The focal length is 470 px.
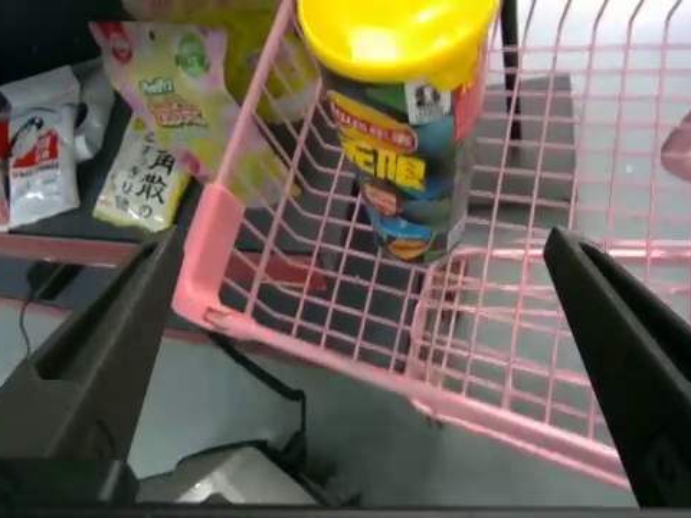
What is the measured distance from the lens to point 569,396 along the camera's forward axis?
0.772 meters

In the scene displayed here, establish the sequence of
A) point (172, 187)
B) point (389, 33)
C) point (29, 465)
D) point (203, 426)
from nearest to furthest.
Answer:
point (29, 465) → point (389, 33) → point (172, 187) → point (203, 426)

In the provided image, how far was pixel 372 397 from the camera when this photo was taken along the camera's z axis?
97.0 cm

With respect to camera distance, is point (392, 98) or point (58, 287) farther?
point (58, 287)

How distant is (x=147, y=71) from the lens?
1.383ft

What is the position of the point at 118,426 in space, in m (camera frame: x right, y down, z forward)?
(-0.041, 0.030, 0.084)

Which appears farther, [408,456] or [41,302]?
[41,302]

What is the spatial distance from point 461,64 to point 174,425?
3.660 feet

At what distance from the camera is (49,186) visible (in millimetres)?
637

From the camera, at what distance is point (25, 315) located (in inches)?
48.31

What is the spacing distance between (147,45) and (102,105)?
0.333m

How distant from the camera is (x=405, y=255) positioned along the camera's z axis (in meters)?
0.326

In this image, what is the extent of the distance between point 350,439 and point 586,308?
92.8 cm

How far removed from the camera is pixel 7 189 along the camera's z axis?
689 mm

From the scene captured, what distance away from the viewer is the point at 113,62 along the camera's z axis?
44.2 cm

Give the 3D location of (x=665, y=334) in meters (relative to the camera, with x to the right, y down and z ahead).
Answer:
(0.059, 0.014, 0.089)

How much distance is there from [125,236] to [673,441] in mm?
612

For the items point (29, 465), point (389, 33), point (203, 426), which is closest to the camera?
point (29, 465)

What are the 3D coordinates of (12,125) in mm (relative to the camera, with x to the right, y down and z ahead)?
(-494, -198, 679)

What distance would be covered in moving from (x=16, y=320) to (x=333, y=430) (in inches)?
36.72

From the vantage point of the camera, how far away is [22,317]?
123.0 cm

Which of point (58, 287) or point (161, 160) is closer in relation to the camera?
point (161, 160)
